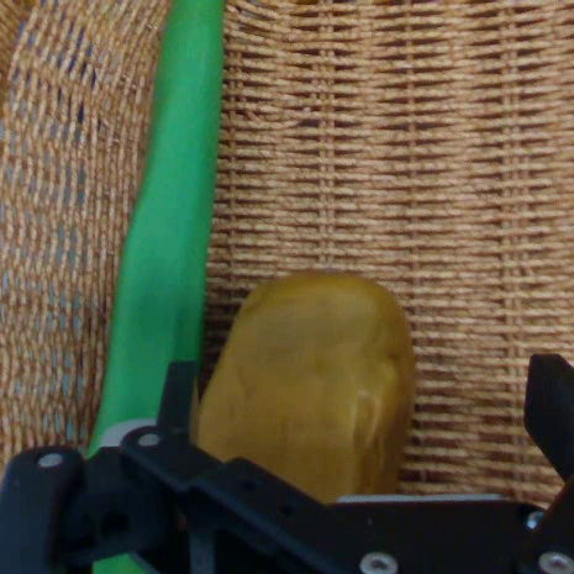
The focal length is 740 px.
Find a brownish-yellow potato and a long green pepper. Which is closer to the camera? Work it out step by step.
Brownish-yellow potato: at (317, 382), depth ≈ 19.9 cm
Long green pepper: at (166, 235), depth ≈ 23.1 cm
Depths: 19.9 < 23.1
Closer: brownish-yellow potato
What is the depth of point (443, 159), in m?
0.245
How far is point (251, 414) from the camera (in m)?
0.203
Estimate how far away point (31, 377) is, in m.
0.232
